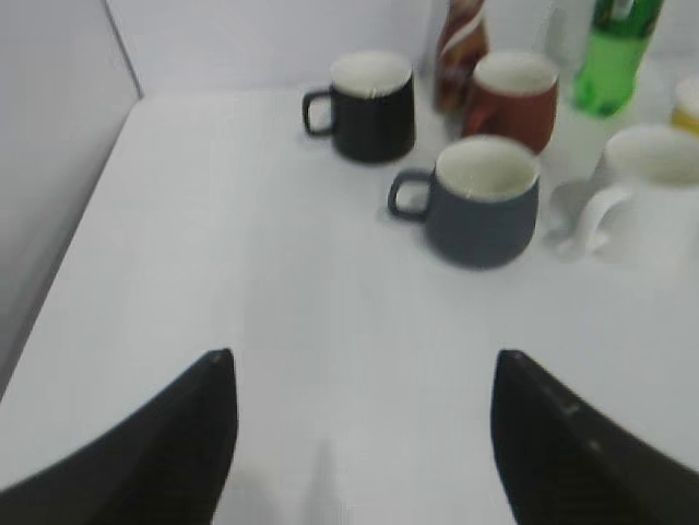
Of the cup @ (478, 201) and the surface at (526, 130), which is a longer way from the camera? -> the surface at (526, 130)
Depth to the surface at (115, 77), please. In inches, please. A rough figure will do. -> around 25 inches
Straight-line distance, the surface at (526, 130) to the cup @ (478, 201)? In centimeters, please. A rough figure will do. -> around 16 centimeters
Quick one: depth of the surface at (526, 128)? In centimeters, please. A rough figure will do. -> around 51 centimeters
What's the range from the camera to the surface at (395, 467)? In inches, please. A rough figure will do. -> around 13 inches
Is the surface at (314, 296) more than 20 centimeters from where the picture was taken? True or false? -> true
